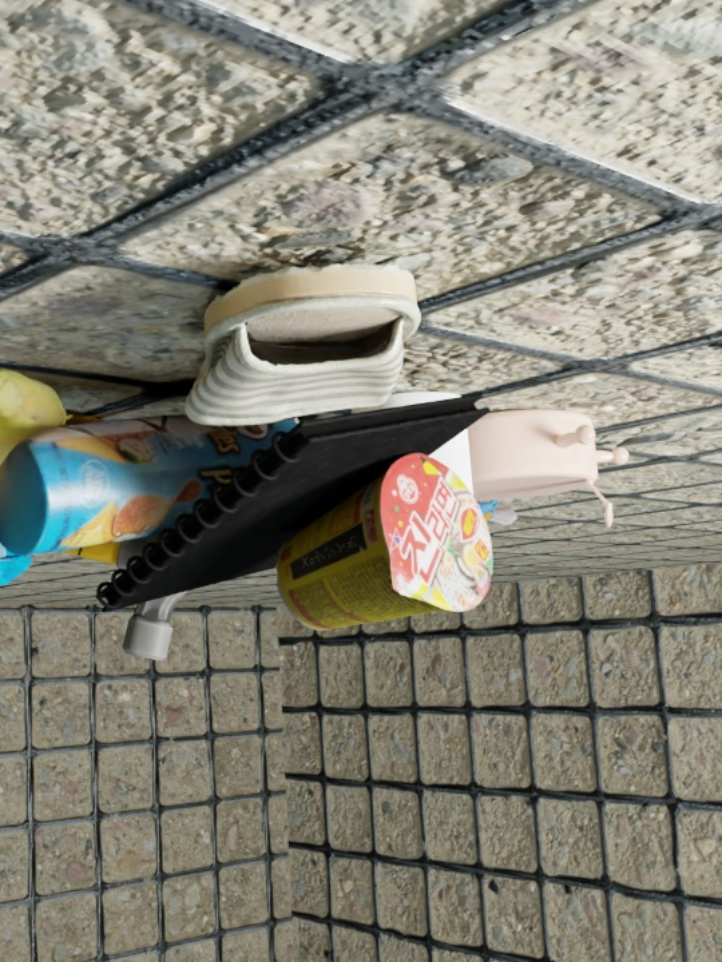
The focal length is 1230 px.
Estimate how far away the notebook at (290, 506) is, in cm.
77.4
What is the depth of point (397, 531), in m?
0.73
